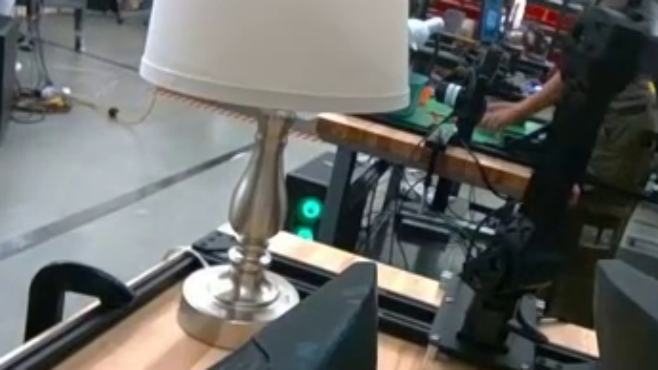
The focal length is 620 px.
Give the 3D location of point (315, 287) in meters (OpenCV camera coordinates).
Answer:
(-0.013, 0.129, 0.794)

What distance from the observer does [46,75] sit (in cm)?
462.4

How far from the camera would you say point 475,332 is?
710 mm

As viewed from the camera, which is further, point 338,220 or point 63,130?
point 63,130

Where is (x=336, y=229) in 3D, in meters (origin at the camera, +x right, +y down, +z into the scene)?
(0.036, 0.154, 2.153)

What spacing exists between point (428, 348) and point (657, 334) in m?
0.680

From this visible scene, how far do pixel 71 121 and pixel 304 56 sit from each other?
3.967m

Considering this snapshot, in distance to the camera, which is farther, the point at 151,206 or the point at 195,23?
the point at 151,206

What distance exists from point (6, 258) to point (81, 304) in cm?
204.5

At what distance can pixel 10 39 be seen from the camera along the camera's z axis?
3491mm

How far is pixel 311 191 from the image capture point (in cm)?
235.3

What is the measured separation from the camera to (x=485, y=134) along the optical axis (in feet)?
6.019

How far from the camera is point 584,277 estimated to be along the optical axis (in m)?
1.896

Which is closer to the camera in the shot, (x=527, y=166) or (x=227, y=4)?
(x=227, y=4)

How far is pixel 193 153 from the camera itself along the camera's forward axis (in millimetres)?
4022

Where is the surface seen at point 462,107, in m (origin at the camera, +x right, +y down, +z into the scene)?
(0.400, -0.230, 1.803)

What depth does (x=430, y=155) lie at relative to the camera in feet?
5.680

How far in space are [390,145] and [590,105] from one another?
1.171 metres

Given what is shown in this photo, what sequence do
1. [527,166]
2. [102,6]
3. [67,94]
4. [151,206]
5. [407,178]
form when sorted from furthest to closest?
[102,6], [67,94], [151,206], [407,178], [527,166]

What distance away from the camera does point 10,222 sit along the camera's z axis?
2.772 m

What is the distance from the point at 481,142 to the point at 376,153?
31.7 cm

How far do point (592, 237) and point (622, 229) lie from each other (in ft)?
0.336

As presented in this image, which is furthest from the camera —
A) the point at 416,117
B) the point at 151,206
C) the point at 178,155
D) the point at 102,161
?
the point at 178,155
